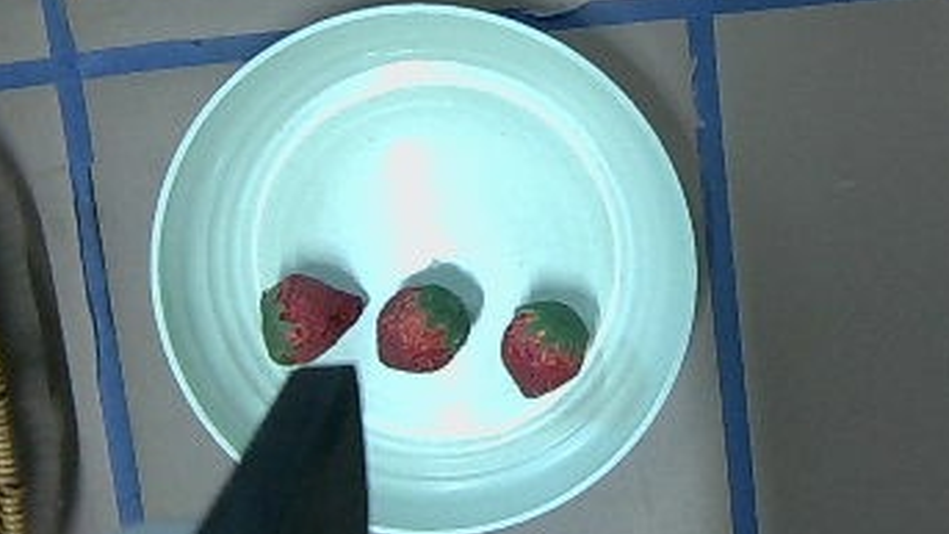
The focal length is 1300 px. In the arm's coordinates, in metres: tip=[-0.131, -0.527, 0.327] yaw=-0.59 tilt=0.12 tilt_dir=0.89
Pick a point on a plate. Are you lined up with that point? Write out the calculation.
Plate: pixel (402, 145)
Spot straight below the gripper: (697, 110)
Error right in the picture ≈ -0.110 m
Error up in the picture ≈ -0.011 m
Picture right, in the arm's axes = (cos(yaw), sin(yaw)) = (cos(-0.59), sin(-0.59)) = (0.831, -0.556)
Picture up, in the arm's axes = (-sin(yaw), cos(yaw)) = (0.556, 0.831)
Move = error right × picture right + error up × picture up = -0.110 × (0.831, -0.556) + (-0.011) × (0.556, 0.831) = (-0.098, 0.052) m
New position = tip + move = (-0.131, -0.527) + (-0.098, 0.052) = (-0.229, -0.475) m
Length of the move = √((-0.098)² + 0.052²) = 0.111 m
Lined up (within 0.02 m)? 0.111 ≥ 0.02, so no
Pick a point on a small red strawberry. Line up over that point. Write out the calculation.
Small red strawberry: pixel (305, 314)
Spot straight below the gripper: (697, 110)
Error right in the picture ≈ -0.142 m
Error up in the picture ≈ -0.069 m
Picture right, in the arm's axes = (cos(yaw), sin(yaw)) = (cos(-0.59), sin(-0.59)) = (0.831, -0.556)
Picture up, in the arm's axes = (-sin(yaw), cos(yaw)) = (0.556, 0.831)
Move = error right × picture right + error up × picture up = -0.142 × (0.831, -0.556) + (-0.069) × (0.556, 0.831) = (-0.156, 0.022) m
New position = tip + move = (-0.131, -0.527) + (-0.156, 0.022) = (-0.287, -0.505) m
Length of the move = √((-0.156)² + 0.022²) = 0.158 m
Lined up before the move (within 0.02 m)? 0.158 ≥ 0.02, so no
